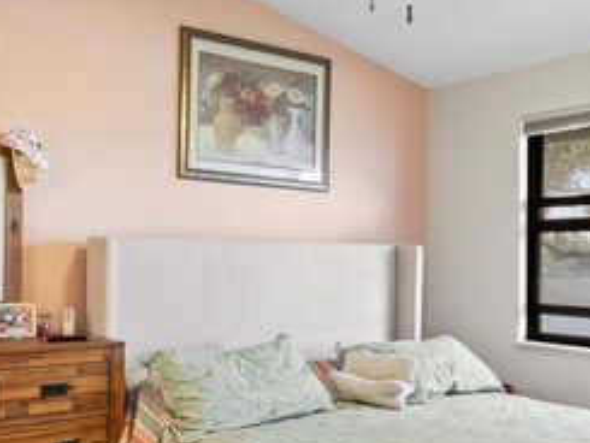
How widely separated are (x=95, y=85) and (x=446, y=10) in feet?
6.06

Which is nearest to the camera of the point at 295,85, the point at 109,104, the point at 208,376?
the point at 208,376

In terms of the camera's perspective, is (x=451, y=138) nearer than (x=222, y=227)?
No

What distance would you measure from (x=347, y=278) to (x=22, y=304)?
1898mm

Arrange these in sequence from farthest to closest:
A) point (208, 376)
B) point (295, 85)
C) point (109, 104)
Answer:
point (295, 85) → point (109, 104) → point (208, 376)

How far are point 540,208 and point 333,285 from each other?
51.5 inches

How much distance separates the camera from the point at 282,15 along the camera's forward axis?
13.9ft

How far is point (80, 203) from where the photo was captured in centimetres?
347

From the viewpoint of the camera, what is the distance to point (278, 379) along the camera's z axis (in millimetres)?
3246

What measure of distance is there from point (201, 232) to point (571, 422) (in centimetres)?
196

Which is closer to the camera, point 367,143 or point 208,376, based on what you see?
point 208,376

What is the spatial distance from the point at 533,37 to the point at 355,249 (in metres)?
1.50

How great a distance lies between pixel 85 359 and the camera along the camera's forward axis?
3.01 m

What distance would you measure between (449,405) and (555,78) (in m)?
1.99

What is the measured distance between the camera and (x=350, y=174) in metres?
4.59

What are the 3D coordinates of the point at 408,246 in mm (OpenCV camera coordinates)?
(678, 156, 4623)

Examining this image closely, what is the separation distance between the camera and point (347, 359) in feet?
12.6

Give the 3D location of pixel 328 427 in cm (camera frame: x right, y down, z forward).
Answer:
(12, 83, 299)

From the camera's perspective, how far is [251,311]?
385 centimetres

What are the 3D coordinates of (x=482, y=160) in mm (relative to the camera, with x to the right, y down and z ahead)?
(1133, -379, 4654)

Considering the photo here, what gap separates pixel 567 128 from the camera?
14.1 ft

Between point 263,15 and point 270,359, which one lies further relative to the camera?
point 263,15

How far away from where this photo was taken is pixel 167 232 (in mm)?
3770
